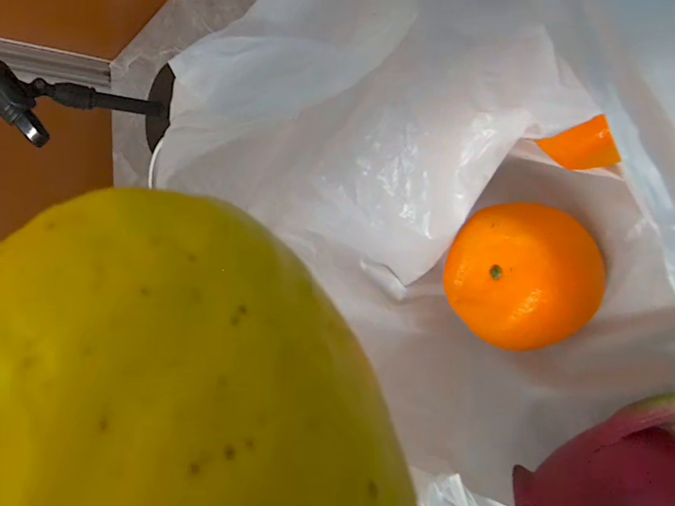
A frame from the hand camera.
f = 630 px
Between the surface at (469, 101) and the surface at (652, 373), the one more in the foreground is the surface at (469, 101).
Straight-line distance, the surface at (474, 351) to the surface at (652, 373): 3.9 inches.
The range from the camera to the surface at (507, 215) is 14.9 inches.
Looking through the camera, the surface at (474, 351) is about 17.5 inches away.
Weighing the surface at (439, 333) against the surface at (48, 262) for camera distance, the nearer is the surface at (48, 262).
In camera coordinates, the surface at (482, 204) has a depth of 17.3 inches.
